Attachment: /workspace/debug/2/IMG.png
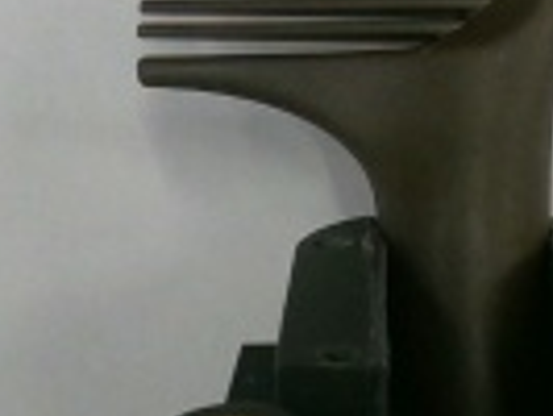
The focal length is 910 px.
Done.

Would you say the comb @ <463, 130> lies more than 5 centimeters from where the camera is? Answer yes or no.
Yes.

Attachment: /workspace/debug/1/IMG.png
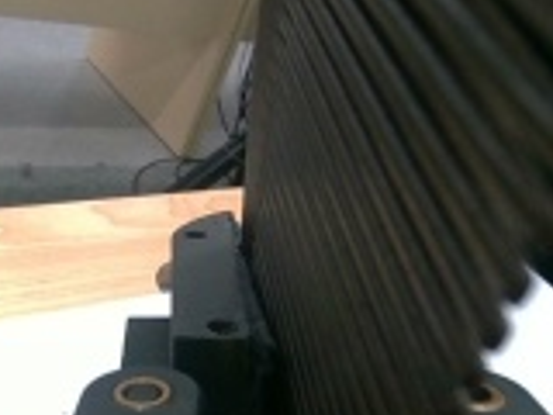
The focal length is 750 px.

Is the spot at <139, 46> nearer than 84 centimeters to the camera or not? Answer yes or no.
No.

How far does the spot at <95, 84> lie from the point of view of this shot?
Somewhere near 213.9 centimeters.

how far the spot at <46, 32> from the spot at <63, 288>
Estimated: 214.1 centimeters.

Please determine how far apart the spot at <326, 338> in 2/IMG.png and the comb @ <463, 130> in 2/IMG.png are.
About 2.8 centimeters apart.

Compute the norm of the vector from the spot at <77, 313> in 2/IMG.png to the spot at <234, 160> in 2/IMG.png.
About 2.8 centimeters apart.

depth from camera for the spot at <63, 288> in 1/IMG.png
I'd estimate 35.9 centimeters.

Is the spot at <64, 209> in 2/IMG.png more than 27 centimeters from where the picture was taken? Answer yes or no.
No.

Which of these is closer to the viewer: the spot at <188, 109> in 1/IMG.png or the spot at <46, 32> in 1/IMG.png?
The closer one is the spot at <188, 109> in 1/IMG.png.

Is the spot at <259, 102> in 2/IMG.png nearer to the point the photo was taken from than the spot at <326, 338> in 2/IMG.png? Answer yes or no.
No.

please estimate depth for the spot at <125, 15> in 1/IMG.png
About 167.4 centimeters.

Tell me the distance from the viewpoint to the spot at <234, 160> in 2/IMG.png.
The spot at <234, 160> in 2/IMG.png sits about 11.6 centimeters away.

